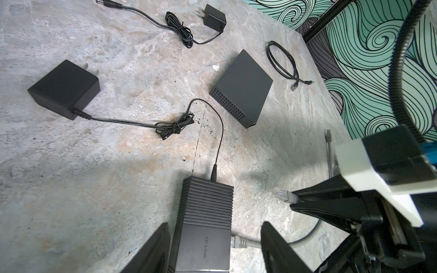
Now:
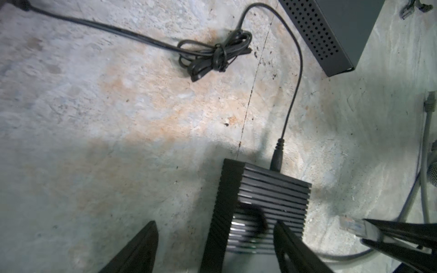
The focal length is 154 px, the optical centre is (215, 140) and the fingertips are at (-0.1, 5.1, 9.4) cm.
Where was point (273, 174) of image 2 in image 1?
[208, 181]
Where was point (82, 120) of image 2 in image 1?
[106, 163]
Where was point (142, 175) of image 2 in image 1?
[136, 190]
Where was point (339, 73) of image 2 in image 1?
[250, 126]
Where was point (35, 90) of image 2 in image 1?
[86, 151]
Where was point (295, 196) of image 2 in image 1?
[224, 193]
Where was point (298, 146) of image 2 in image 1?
[231, 169]
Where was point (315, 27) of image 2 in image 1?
[230, 105]
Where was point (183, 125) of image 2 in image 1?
[159, 162]
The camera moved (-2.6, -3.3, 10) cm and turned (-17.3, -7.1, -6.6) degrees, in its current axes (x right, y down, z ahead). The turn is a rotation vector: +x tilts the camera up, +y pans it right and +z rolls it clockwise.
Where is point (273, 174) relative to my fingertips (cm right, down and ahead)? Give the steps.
Same point in image 1: (208, 181)
Lens distortion: small
With the camera's turn undone = (208, 181) rotated by (17.3, 7.1, 6.6) degrees = (225, 134)
Shift in x = 225 - 273 = -48 px
Pixels from centre = 225 - 215 = 10 px
Depth = (focal length · move right - pixels from centre · move ahead) / shift = (154 · (-2.6) - 10 · 10) / (-48) = (-400.4 - 100) / (-48) = -500.4 / (-48) = 10.4 cm
Right of the camera = (x - centre x) · depth / focal length = (273 - 215) · 10.4 / 154 = 3.9 cm
Down from the camera = (y - centre y) · depth / focal length = (174 - 140) · 10.4 / 154 = 2.3 cm
Offset = (right, down, depth) - fingertips = (3.9, 2.3, 10.4) - (-0.1, 5.1, 9.4) = (4.0, -2.8, 1.0) cm
Between the fingers? no
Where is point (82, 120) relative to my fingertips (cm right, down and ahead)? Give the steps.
Same point in image 1: (106, 163)
Lens distortion: small
With the camera's turn undone = (106, 163) rotated by (17.3, 7.1, 6.6) degrees = (132, 105)
Shift in x = 132 - 82 = 50 px
Pixels from centre = 132 - 215 = -83 px
Depth = (focal length · move right - pixels from centre · move ahead) / shift = (154 · (-2.6) - (-83) · 10) / 50 = (-400.4 - (-830)) / 50 = 429.6 / 50 = 8.6 cm
Right of the camera = (x - centre x) · depth / focal length = (82 - 215) · 8.6 / 154 = -7.4 cm
Down from the camera = (y - centre y) · depth / focal length = (120 - 140) · 8.6 / 154 = -1.1 cm
Offset = (right, down, depth) - fingertips = (-7.4, -1.1, 8.6) - (-0.1, 5.1, 9.4) = (-7.3, -6.2, -0.8) cm
Between the fingers? no
